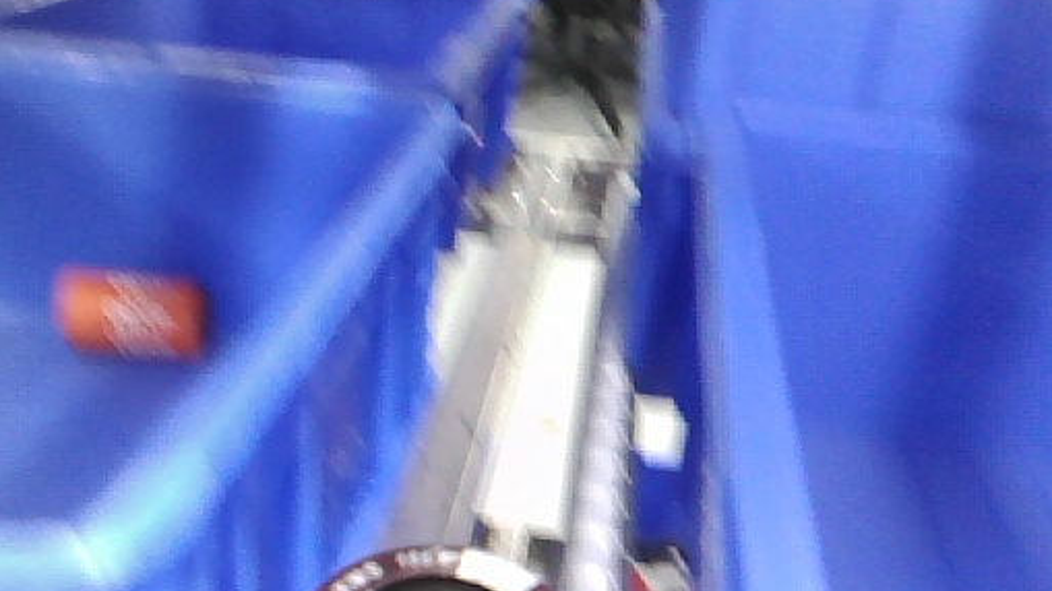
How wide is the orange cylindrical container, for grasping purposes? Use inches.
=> It's about 1.9 inches across.
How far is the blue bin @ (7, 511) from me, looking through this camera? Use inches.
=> I'd say 20.1 inches.
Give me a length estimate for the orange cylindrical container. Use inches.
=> Probably 3.5 inches.
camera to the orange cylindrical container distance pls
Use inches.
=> It's 23.9 inches away.
